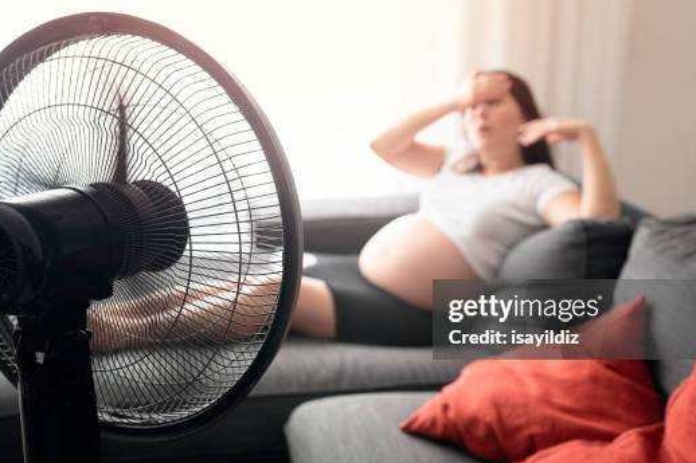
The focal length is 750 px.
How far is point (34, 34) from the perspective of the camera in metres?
0.66

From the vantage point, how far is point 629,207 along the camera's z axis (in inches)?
69.3

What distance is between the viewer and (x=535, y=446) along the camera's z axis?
1082 millimetres

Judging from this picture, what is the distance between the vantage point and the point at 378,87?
7.63 ft

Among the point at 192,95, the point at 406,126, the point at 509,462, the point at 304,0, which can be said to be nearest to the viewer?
the point at 192,95

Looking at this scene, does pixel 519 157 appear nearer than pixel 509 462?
No

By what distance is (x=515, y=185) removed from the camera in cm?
163

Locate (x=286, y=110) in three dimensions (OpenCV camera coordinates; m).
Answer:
(-0.18, -0.37, 2.28)

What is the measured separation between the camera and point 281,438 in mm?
1385

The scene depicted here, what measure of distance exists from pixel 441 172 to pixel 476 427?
0.77m

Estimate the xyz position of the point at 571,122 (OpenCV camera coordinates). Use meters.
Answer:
(0.48, -0.23, 1.61)

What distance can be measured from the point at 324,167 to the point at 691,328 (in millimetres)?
1389

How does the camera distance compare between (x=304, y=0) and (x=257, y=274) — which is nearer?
(x=257, y=274)

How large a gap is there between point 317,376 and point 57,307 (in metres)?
0.83

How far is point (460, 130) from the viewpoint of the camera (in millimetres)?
2291

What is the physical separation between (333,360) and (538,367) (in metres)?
0.42

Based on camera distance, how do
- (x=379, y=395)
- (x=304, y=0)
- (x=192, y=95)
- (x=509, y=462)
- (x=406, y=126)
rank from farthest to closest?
(x=304, y=0) > (x=406, y=126) > (x=379, y=395) > (x=509, y=462) > (x=192, y=95)

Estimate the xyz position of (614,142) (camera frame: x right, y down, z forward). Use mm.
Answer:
(872, -290, 2443)

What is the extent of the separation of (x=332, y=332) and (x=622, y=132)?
4.89ft

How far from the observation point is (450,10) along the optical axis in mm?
2255

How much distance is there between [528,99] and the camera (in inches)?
67.4

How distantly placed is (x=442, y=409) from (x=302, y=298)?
0.47 m

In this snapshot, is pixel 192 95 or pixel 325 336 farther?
pixel 325 336
